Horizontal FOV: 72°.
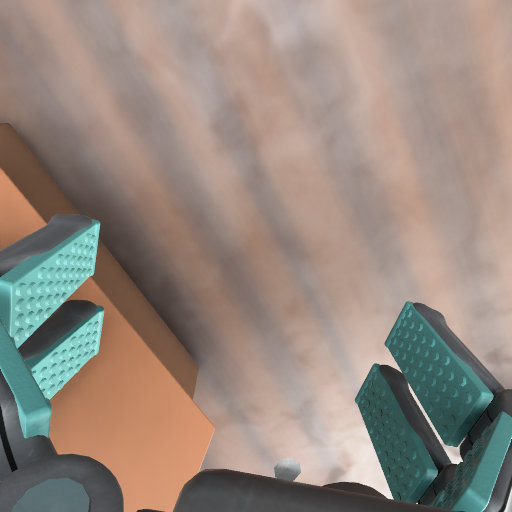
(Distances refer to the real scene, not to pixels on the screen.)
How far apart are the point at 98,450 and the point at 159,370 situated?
0.042 m

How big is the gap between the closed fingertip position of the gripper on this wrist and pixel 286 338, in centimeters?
10.7

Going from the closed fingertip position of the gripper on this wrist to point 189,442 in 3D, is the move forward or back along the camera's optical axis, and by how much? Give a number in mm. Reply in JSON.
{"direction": "forward", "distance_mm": 34}

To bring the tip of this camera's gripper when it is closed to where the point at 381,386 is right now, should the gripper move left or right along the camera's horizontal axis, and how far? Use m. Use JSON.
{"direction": "right", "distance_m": 0.052}

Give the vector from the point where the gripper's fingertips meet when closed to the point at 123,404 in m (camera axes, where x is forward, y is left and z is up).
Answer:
(0.010, 0.049, -0.036)

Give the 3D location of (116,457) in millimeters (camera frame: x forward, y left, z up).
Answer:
(135, 53, -77)

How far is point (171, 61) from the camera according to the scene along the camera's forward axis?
0.169 meters

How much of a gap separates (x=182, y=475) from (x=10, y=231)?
12.4 cm

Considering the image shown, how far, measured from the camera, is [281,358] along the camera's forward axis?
0.240 m

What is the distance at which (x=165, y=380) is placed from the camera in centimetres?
16.7

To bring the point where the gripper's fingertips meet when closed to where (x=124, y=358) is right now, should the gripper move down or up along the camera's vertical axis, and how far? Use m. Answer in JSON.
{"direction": "down", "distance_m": 0.019}

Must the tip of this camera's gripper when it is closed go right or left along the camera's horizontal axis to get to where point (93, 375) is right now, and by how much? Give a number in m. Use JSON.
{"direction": "left", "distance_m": 0.058}

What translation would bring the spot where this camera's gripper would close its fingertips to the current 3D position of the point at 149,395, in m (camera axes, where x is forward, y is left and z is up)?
(0.023, 0.042, -0.037)

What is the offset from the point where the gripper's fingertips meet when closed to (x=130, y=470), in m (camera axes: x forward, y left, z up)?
(0.004, 0.044, -0.059)

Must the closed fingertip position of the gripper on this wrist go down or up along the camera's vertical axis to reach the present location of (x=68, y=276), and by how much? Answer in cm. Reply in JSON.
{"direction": "up", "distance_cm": 1.9}

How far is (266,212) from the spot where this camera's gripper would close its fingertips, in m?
0.083

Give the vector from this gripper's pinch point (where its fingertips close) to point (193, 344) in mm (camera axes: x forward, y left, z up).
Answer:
(101, 37, -34)

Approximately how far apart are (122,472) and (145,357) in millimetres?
45

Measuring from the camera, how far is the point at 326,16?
16.3 cm

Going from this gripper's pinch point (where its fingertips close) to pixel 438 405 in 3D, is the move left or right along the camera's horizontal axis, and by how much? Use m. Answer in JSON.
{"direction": "right", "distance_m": 0.058}
